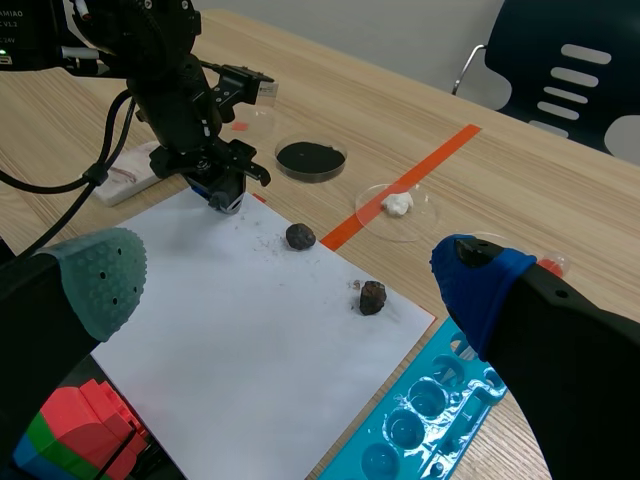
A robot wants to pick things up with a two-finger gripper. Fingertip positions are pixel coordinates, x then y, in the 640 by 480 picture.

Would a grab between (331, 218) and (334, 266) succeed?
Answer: No

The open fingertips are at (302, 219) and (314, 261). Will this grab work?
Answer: Yes

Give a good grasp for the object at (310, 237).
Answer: [[298, 263], [302, 220]]

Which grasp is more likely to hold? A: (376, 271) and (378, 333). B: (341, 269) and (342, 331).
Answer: A

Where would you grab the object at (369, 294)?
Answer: [[348, 294], [396, 306]]

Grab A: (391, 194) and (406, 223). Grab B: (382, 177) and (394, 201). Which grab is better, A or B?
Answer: A

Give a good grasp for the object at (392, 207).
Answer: [[369, 212], [424, 201]]

